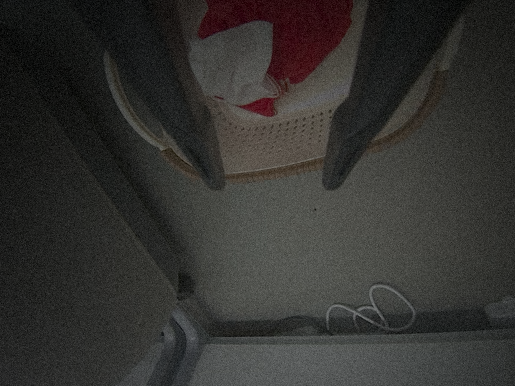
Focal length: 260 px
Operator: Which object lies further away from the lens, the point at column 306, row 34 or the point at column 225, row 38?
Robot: Of the point at column 306, row 34 and the point at column 225, row 38, the one sitting further away is the point at column 306, row 34.
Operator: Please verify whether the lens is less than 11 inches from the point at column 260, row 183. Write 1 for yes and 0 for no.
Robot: 0
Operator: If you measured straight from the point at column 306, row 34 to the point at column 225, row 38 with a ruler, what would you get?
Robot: The straight-line distance between the point at column 306, row 34 and the point at column 225, row 38 is 4 inches.
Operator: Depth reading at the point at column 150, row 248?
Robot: By my estimate, the point at column 150, row 248 is 19 inches from the camera.
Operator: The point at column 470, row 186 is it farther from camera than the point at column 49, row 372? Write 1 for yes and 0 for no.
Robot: 1
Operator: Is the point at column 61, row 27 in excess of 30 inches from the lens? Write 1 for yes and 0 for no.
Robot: 0
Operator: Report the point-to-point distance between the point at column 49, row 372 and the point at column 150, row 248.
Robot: The 3D distance between the point at column 49, row 372 and the point at column 150, row 248 comes to 9 inches.
